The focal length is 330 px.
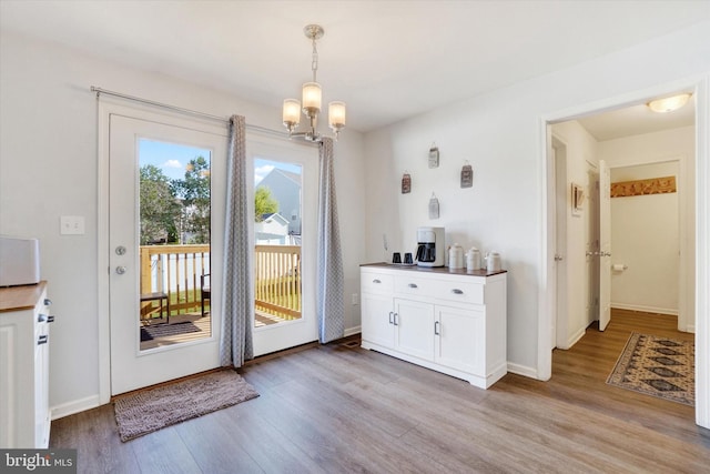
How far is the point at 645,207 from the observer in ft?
16.5

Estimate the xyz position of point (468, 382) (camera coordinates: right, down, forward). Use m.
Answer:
(0.90, 1.15, 2.64)

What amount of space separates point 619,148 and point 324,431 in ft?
16.9

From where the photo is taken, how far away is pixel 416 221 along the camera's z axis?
3631 millimetres

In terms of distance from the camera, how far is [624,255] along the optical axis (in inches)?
205

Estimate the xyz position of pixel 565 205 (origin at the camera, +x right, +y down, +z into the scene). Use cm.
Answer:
(217, -32, 343)

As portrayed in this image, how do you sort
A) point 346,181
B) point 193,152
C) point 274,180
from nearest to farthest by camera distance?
point 193,152, point 274,180, point 346,181

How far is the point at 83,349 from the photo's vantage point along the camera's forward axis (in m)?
2.30

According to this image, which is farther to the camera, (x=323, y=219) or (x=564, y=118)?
(x=323, y=219)

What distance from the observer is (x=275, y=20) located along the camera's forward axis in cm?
199

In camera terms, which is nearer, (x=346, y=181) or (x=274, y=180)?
(x=274, y=180)

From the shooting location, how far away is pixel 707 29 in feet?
6.63

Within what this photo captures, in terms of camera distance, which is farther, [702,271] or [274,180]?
[274,180]

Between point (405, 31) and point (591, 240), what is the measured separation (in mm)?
3809

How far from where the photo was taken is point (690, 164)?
13.3 feet

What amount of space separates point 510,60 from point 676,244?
4327 mm

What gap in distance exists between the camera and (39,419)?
1.51m

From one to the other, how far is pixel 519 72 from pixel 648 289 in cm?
438

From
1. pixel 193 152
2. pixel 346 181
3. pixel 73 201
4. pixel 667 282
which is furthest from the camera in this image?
pixel 667 282

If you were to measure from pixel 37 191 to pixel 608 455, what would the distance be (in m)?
3.72

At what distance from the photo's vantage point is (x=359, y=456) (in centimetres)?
178

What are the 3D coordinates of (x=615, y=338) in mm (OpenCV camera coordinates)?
(2954, 1146, 3773)

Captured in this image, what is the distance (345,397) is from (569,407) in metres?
1.53
